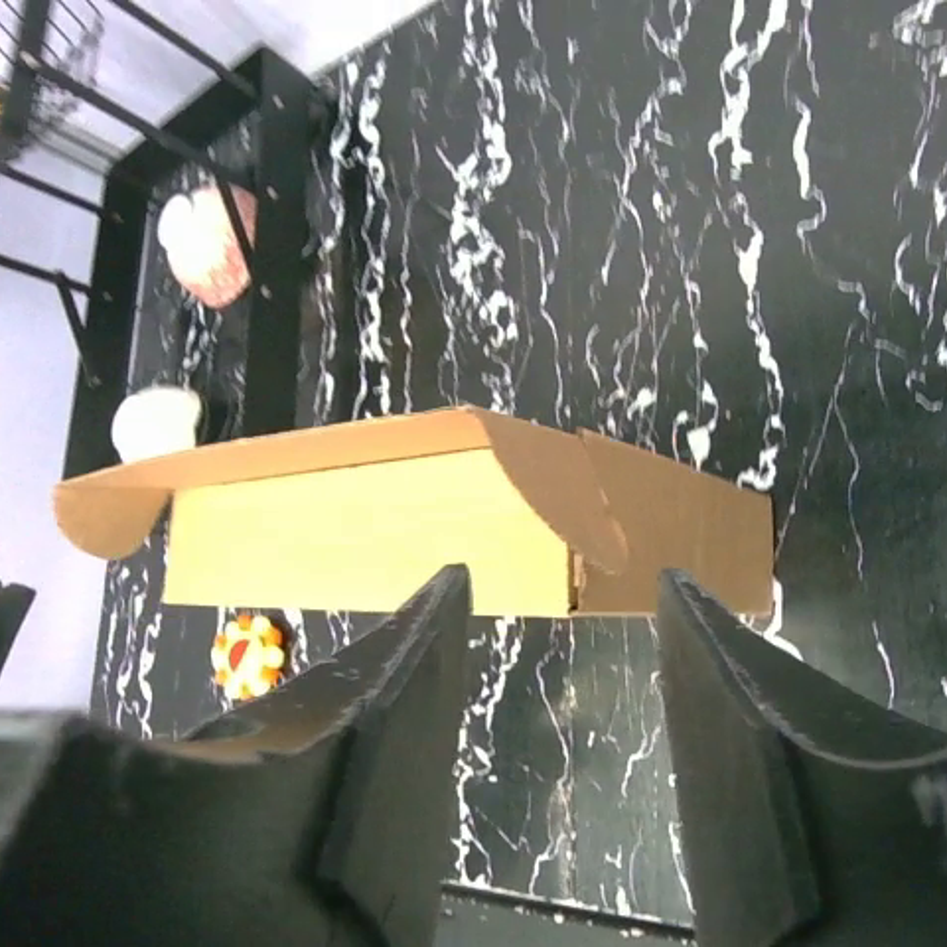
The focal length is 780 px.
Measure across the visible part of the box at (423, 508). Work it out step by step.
Actual size ≈ 34.4 cm
Opposite edges: (55, 497), (769, 520)
Size in the image = √((769 - 55)² + (520 - 497)²) = 714 px
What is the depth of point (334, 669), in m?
0.094
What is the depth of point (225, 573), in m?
0.365
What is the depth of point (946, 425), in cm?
36.9
